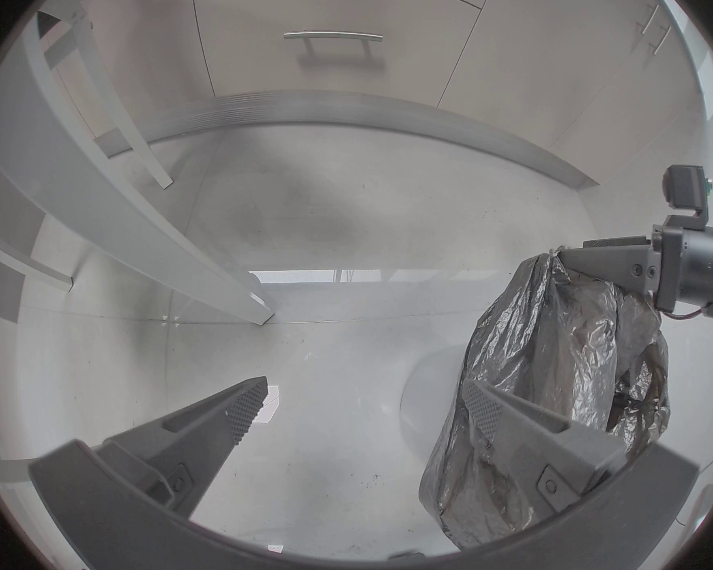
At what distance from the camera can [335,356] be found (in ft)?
0.932

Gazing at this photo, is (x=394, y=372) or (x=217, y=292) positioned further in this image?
(x=394, y=372)

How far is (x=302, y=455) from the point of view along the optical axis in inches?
9.22

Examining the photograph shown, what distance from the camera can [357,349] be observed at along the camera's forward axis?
291mm

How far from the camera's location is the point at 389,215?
37.1 cm

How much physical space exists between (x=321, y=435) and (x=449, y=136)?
0.716 metres

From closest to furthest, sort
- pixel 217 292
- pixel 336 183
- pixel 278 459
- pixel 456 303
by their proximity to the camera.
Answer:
pixel 217 292 < pixel 278 459 < pixel 456 303 < pixel 336 183

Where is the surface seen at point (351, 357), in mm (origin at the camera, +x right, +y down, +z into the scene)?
(-8, 101, 287)

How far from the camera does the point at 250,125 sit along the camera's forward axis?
0.408 m

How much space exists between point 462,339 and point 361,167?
37.9cm

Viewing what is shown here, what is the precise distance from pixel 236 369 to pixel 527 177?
894 millimetres

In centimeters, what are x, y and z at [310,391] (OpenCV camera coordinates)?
(-6.2, 14.4, 26.5)

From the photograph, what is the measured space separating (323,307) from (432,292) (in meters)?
0.178

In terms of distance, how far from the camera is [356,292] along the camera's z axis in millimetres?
318

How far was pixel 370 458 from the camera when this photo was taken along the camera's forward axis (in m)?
0.245

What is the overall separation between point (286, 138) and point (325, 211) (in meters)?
0.234

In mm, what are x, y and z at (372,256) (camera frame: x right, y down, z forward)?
(25, -46, 340)

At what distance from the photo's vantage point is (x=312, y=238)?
33.5 centimetres

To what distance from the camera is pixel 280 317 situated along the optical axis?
29.0 centimetres

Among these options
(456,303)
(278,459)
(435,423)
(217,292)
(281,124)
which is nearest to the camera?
(217,292)

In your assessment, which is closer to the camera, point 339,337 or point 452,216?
point 339,337

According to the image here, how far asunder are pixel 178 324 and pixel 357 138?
1.689 ft
